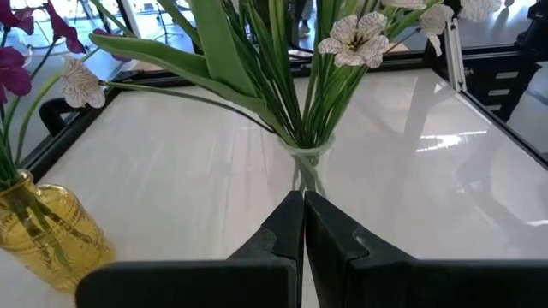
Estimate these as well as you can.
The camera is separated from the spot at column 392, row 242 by 31.2 centimetres.
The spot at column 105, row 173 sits 43.6 centimetres from the camera.
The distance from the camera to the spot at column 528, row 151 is 41.1 centimetres.
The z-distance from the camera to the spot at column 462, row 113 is 50.6 centimetres.
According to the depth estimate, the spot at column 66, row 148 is 49.1 centimetres from the camera.
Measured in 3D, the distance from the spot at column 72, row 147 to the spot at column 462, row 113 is 71.6 centimetres.
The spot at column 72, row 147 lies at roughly 49.7 centimetres from the camera.
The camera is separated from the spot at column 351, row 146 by 45.1 centimetres.
